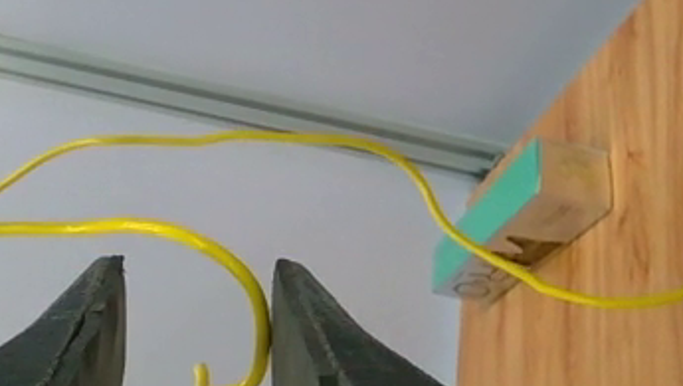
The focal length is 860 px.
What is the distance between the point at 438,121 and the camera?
2.709 ft

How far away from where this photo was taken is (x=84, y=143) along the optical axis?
31.12 inches

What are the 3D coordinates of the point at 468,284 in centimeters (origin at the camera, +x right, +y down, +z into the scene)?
(9.2, 6.9, 67.2)

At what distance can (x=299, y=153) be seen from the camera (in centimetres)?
84.5

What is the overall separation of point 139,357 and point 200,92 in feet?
0.855

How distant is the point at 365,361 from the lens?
0.100 meters

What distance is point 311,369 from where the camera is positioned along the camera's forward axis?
0.098 meters

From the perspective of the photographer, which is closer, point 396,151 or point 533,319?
point 533,319

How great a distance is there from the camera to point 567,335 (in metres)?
0.566

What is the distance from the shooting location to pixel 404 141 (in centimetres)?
84.7

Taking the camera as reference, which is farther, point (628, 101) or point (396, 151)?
point (396, 151)

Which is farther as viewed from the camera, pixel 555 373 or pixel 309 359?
pixel 555 373

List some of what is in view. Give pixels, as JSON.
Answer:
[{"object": "cable", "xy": [6, 228]}]

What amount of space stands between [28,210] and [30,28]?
173mm

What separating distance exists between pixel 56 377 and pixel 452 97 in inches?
28.36

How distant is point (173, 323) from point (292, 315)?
0.644m

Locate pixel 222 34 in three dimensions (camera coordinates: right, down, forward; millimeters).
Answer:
(-106, -140, 749)

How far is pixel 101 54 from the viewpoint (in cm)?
79.2
